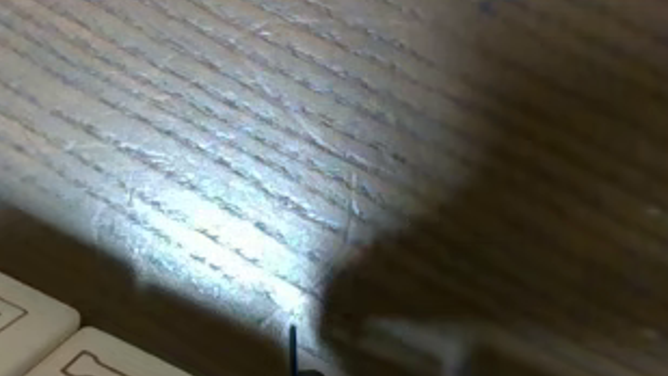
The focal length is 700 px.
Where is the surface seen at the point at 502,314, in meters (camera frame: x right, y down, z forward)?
(0.025, 0.019, 0.108)

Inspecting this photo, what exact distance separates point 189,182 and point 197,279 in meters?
0.016

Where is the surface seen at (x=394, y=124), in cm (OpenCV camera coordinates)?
(0.9, -0.9, 10.5)

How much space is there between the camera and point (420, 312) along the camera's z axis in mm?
110

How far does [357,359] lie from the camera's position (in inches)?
4.45

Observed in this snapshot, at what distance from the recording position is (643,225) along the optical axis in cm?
10.2

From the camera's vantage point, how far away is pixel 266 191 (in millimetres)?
110

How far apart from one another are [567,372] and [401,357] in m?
0.024

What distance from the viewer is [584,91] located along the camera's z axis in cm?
10.0

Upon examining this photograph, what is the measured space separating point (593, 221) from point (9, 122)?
0.306 ft

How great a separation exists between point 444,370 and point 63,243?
6.6 cm

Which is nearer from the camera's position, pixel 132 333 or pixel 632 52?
pixel 632 52

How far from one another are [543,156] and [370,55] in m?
0.028

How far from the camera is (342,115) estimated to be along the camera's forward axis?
105 millimetres

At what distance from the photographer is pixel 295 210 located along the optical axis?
11.0cm

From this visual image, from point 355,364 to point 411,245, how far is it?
2.2 centimetres

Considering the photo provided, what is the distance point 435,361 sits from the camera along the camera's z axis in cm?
11.1

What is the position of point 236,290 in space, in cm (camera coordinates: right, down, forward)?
(-1.6, 1.7, 11.4)

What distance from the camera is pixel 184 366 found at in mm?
118
